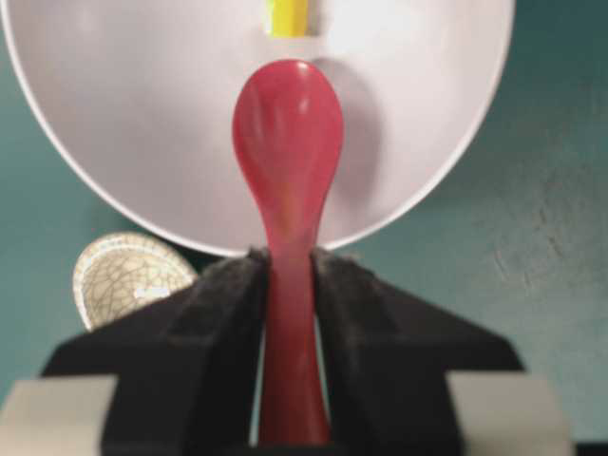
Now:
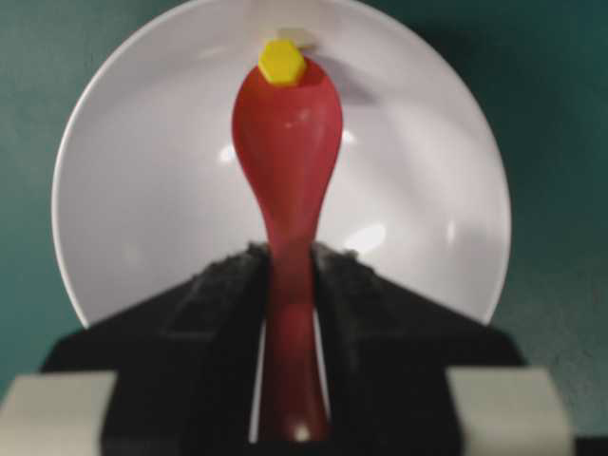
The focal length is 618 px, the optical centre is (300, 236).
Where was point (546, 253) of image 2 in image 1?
[553, 58]
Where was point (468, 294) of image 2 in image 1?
[463, 98]
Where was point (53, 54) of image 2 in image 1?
out of view
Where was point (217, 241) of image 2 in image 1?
[191, 49]
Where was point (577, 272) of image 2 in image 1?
[584, 79]
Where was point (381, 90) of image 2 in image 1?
out of view
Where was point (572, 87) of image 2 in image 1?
out of view
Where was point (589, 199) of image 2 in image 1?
out of view
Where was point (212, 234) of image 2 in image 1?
[185, 41]
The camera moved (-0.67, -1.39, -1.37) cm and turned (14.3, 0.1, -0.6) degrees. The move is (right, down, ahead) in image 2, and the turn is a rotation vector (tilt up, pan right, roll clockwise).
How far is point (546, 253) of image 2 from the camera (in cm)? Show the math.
Match in image 1: (553, 58)
Lens distortion: small
Corrected for the turn = (553, 58) rotated by (-14.3, -0.1, 0.6) degrees = (543, 220)
Shift in y = 220 − 253 = -33 px
Pixels from centre = 220 − 236 = -16 px
Depth = (focal length × move down − pixels from centre × move ahead) ÷ shift = (618 × (-1.39) − (-16) × (-1.37)) ÷ (-33) = (-859.02 − 21.92) ÷ (-33) = -880.94 ÷ (-33) = 26.7 cm
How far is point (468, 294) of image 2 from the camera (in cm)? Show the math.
Match in image 1: (463, 98)
Lens distortion: small
Corrected for the turn = (463, 98) rotated by (-14.3, -0.1, 0.6) degrees = (459, 256)
Shift in y = 256 − 294 = -38 px
Pixels from centre = 256 − 236 = 20 px
Depth = (focal length × move down − pixels from centre × move ahead) ÷ shift = (618 × (-1.39) − 20 × (-1.37)) ÷ (-38) = (-859.02 − (-27.4)) ÷ (-38) = -831.62 ÷ (-38) = 21.9 cm
